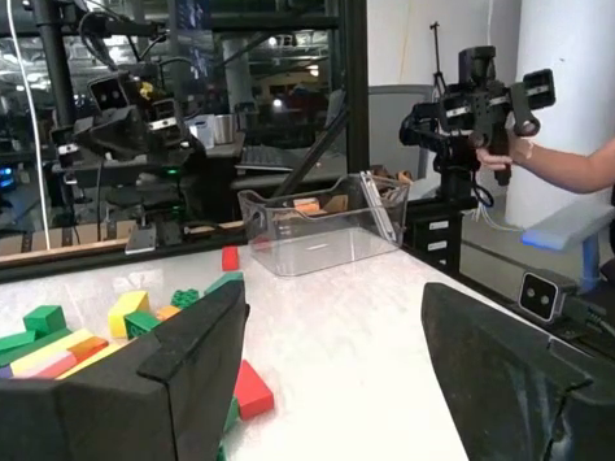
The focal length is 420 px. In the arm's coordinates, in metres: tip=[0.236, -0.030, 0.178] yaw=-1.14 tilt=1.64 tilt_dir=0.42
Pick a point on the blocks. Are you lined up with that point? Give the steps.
Blocks: at (64, 343)
Going straight down, the gripper lands: below the image
Offset right in the image ≈ -0.255 m
Offset up in the image ≈ 0.277 m
Image right, in the arm's axes = (cos(yaw), sin(yaw)) = (cos(-1.14), sin(-1.14)) = (0.418, -0.909)
Image up, in the arm's axes = (-sin(yaw), cos(yaw)) = (0.909, 0.418)
Move = offset right × image right + offset up × image up = -0.255 × (0.418, -0.909) + 0.277 × (0.909, 0.418) = (0.145, 0.348) m
Target = tip + move = (0.236, -0.030) + (0.145, 0.348) = (0.381, 0.318) m
Length of the move = √(0.145² + 0.348²) = 0.377 m
Lined up (within 0.02 m)? 0.377 ≥ 0.02, so no
